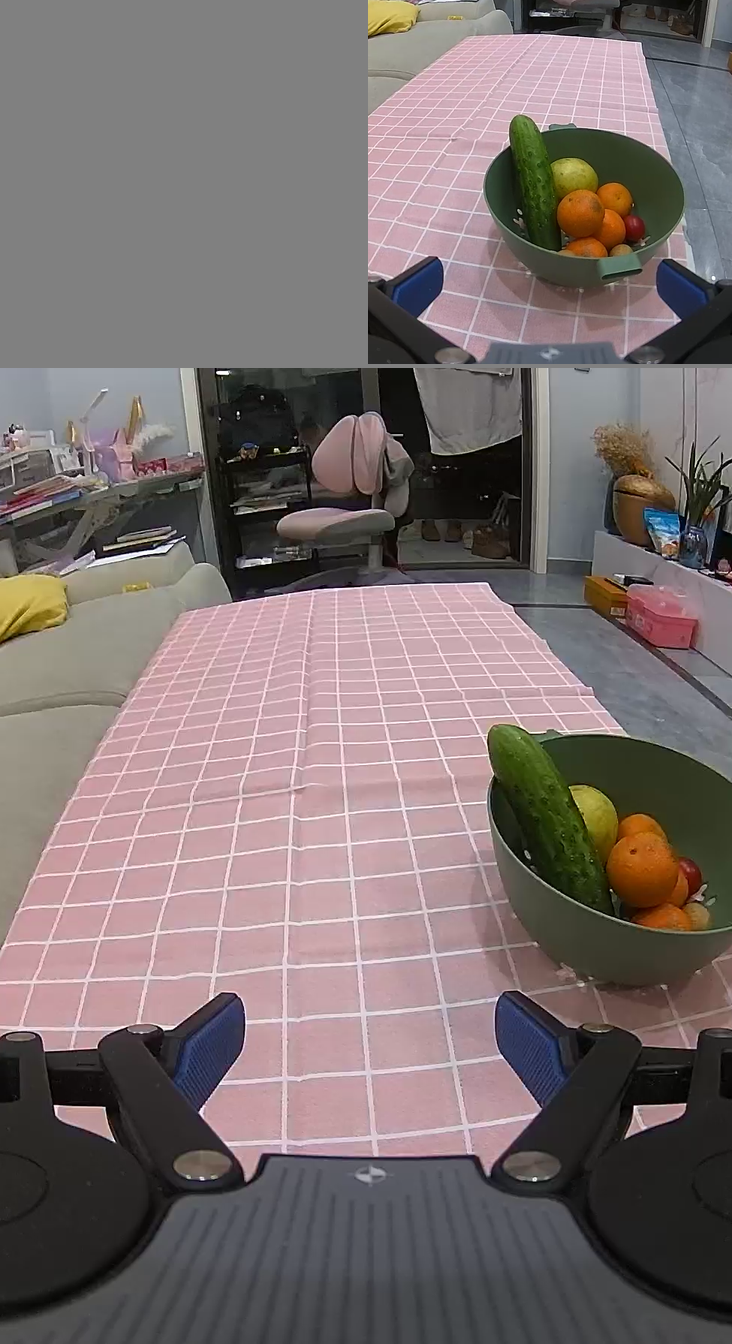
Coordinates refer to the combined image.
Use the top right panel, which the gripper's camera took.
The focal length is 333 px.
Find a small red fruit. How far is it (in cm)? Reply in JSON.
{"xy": [634, 227], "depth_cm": 34.1}
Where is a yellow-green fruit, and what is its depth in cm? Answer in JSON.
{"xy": [576, 174], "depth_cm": 35.4}
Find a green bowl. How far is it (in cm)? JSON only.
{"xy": [662, 194], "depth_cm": 34.0}
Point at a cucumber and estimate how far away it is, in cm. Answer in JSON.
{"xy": [534, 180], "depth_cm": 32.4}
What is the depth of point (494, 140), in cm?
52.1
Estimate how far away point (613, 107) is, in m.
0.62
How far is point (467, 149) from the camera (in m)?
0.50
